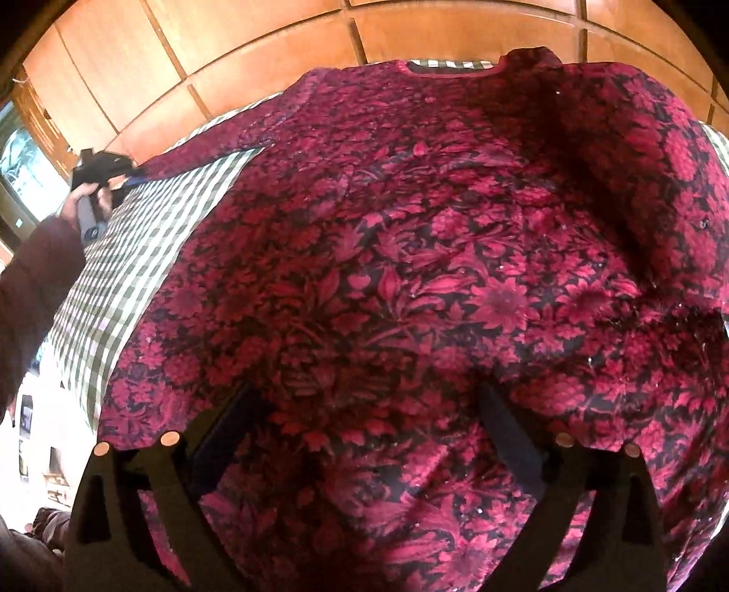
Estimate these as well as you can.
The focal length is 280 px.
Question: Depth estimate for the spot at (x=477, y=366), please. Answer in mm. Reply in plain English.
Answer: The spot at (x=477, y=366) sits 114 mm from the camera.

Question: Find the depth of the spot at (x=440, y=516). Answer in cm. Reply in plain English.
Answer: In this image, the depth of the spot at (x=440, y=516) is roughly 8.5 cm.

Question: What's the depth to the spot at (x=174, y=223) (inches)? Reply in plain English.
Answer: The spot at (x=174, y=223) lies at roughly 10.1 in from the camera.

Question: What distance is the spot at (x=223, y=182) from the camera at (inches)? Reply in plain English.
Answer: The camera is separated from the spot at (x=223, y=182) by 10.3 in.

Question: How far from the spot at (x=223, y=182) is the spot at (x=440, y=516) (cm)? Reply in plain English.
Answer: The actual distance between the spot at (x=440, y=516) and the spot at (x=223, y=182) is close to 33.8 cm.

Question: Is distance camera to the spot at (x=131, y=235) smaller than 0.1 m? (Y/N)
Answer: N

